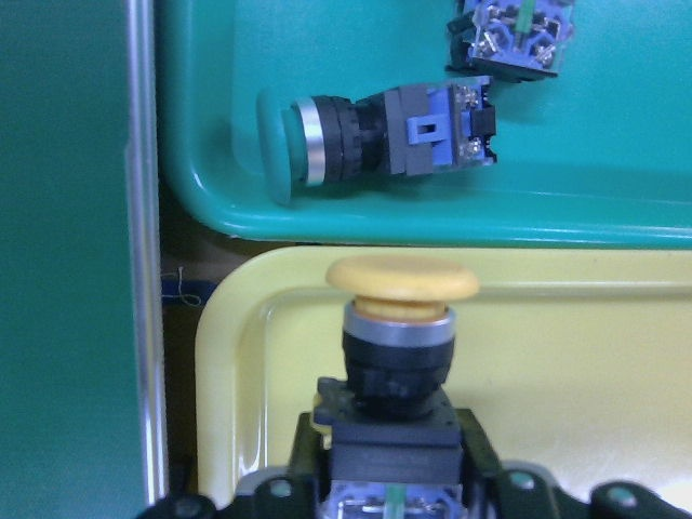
In terms of distance to the camera, between pixel 642,318 and pixel 324,444 the larger belongs to pixel 642,318.
The estimated depth of pixel 619,490 from the camera is 10.5 centimeters.
Comparing how far pixel 475,456 and pixel 462,23 are from the camera, the farther is pixel 462,23.
Of pixel 237,260 and pixel 298,117, the one sitting further away is pixel 237,260.
The distance of pixel 619,490 from pixel 642,318 is about 15.3 centimeters.
